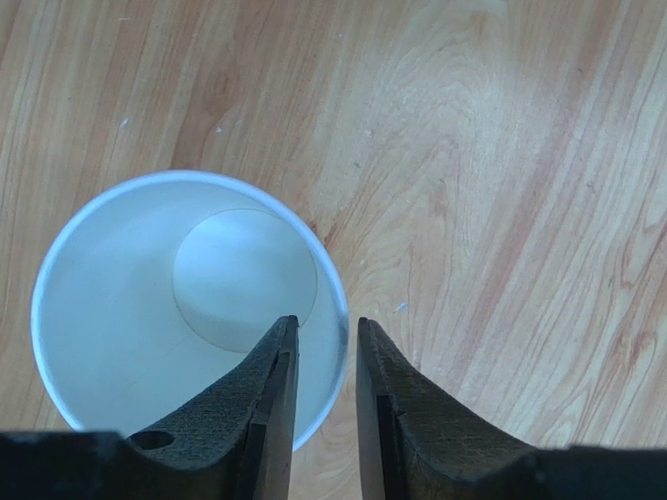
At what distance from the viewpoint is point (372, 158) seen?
24.0 cm

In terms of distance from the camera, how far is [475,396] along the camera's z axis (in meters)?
0.250

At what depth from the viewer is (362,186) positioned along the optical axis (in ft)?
0.791

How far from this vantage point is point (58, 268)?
0.155 metres

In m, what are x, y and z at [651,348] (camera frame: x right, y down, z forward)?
(0.137, 0.042, 0.245)

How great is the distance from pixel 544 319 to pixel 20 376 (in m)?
0.235

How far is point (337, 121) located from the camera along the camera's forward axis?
0.782ft

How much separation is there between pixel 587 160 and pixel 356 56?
0.104 metres

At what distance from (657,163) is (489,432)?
0.668ft

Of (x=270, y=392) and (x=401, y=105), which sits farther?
(x=401, y=105)

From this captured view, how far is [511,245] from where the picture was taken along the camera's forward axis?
0.793 ft

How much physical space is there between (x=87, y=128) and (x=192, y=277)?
78mm

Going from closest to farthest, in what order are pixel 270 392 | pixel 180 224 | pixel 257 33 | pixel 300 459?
pixel 270 392, pixel 180 224, pixel 257 33, pixel 300 459

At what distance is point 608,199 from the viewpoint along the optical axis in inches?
9.37

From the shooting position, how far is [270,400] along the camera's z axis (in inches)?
3.60

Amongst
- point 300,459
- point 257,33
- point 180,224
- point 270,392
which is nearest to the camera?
point 270,392

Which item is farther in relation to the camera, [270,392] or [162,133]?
[162,133]

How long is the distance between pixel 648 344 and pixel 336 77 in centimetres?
17.5

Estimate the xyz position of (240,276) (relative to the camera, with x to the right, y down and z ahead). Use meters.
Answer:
(-0.039, 0.011, 0.238)

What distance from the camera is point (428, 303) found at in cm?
24.6

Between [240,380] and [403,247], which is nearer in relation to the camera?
[240,380]

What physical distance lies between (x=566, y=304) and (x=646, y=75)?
0.098 m

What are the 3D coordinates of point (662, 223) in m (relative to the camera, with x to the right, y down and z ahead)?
(0.137, -0.011, 0.238)
